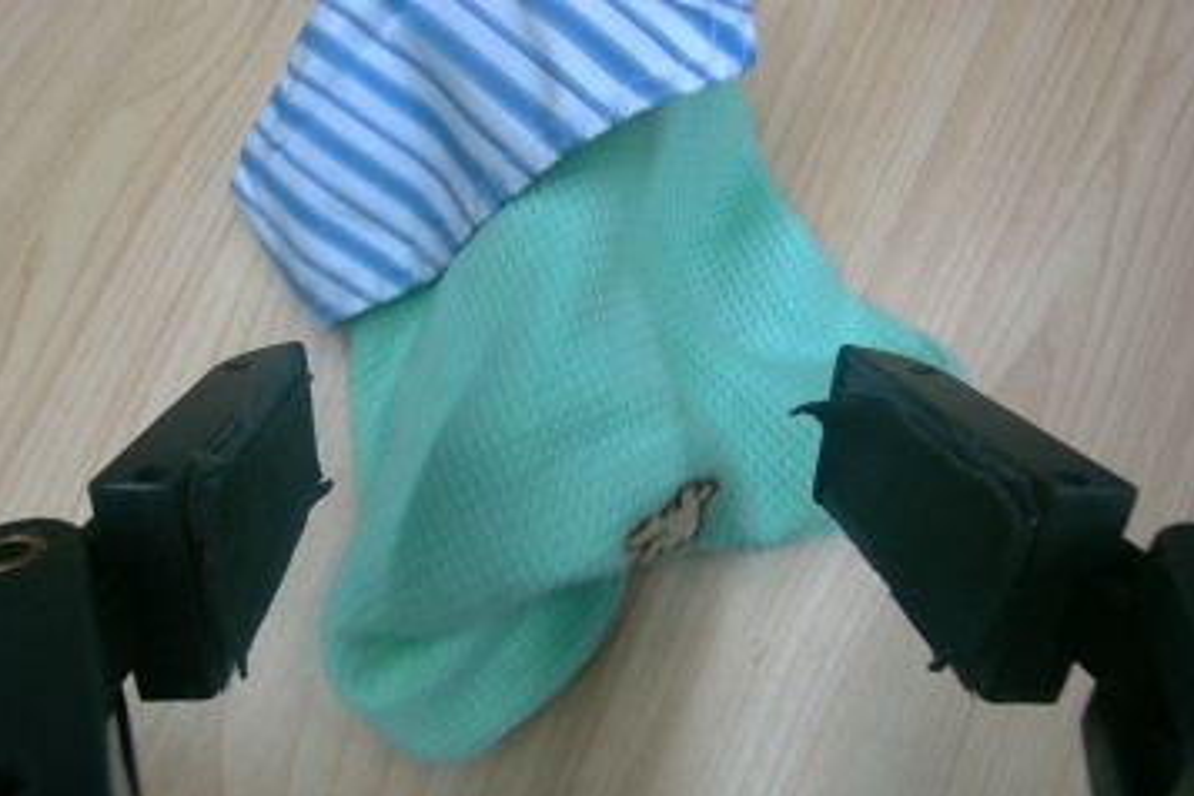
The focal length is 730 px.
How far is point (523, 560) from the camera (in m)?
0.12
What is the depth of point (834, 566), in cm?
15.4
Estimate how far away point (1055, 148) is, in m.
0.17
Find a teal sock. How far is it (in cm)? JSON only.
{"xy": [580, 379], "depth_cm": 12.4}
